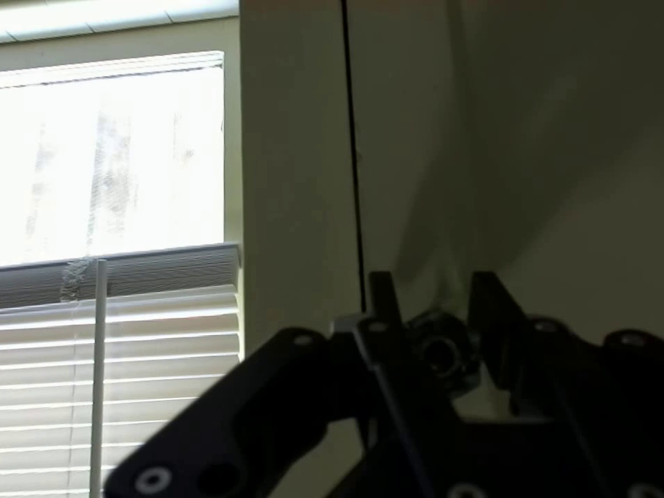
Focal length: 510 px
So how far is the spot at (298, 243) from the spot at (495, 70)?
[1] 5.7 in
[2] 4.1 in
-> [2] 4.1 in
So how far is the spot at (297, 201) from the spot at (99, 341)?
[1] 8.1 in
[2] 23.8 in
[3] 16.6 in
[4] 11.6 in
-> [3] 16.6 in
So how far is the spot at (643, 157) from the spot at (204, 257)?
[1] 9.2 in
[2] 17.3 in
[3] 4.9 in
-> [2] 17.3 in
